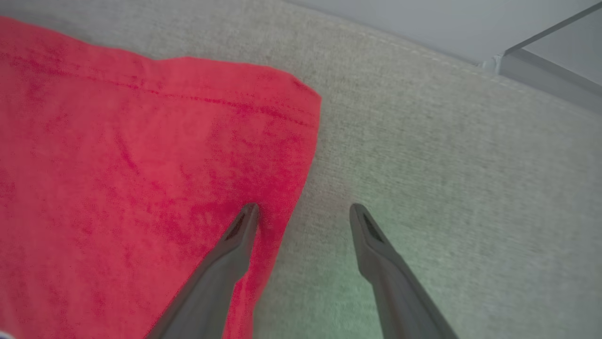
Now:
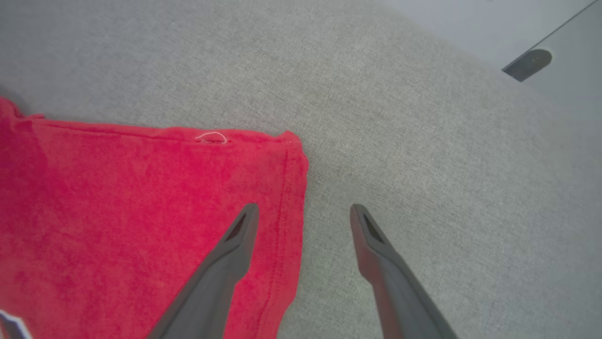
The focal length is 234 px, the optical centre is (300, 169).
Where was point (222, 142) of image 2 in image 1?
moved
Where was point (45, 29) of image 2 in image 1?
out of view
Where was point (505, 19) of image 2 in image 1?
out of view
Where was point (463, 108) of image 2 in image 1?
[497, 271]
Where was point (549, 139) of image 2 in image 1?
out of view
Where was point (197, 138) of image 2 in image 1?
moved
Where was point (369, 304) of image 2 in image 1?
out of view
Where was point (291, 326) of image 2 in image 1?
out of view
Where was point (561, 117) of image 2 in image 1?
out of view
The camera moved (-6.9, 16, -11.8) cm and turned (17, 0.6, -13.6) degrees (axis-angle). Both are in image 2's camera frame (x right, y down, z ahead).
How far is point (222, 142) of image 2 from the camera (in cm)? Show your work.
Same point in image 1: it moved, so can't triangulate
Depth: about 16.4 cm
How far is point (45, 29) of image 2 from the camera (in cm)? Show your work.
Same point in image 1: out of view, so can't triangulate
Depth: about 17.6 cm
